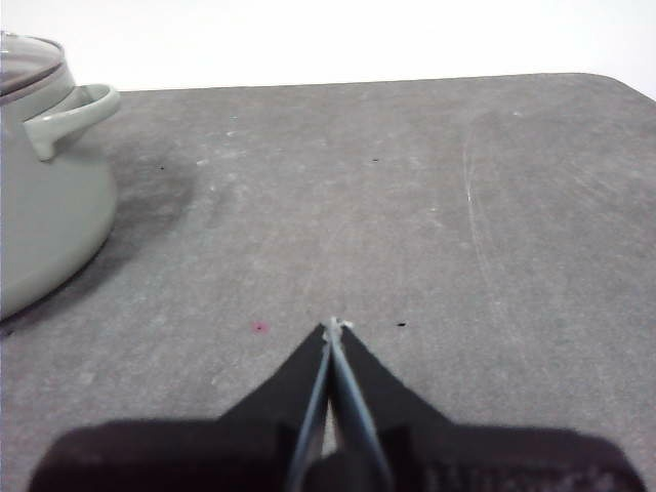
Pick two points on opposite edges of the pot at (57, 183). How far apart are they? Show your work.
Actual size ≈ 15.6 cm
Edges: (59, 46), (59, 284)
Size in the image = 284 - 46 = 238 px
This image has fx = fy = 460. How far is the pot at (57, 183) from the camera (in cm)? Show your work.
Depth = focal length × actual size / size in the image = 460 × 15.6 / 238 = 30.2 cm
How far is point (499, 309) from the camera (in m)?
0.298
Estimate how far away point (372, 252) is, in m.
0.353
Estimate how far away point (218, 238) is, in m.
0.377
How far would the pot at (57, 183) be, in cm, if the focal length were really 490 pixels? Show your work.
Depth = focal length × actual size / size in the image = 490 × 15.6 / 238 = 32.1 cm
